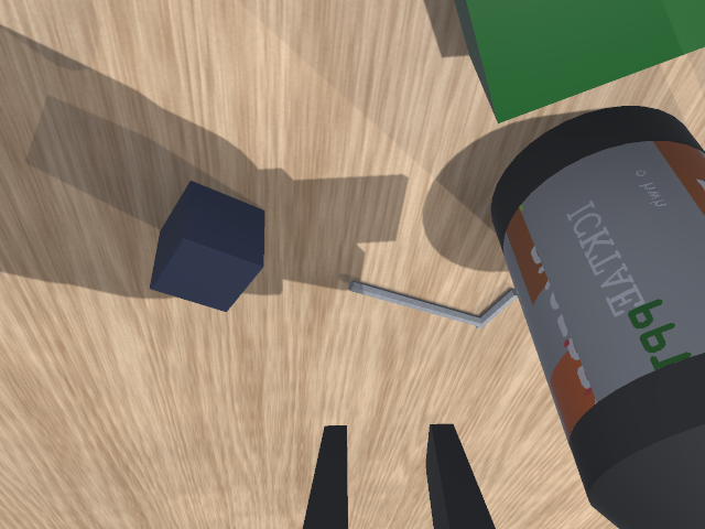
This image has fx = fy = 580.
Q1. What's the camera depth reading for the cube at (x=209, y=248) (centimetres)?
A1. 14.5 cm.

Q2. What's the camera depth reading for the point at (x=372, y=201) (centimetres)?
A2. 16.8 cm.

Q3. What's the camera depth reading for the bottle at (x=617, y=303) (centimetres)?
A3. 11.9 cm.

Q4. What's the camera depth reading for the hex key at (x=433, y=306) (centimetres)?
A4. 20.5 cm.

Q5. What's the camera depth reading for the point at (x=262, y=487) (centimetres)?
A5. 32.4 cm.

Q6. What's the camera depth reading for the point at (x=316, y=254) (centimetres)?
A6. 18.3 cm.

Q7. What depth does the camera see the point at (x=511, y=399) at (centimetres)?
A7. 26.9 cm.

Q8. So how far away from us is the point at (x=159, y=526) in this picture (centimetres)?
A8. 35.6 cm.

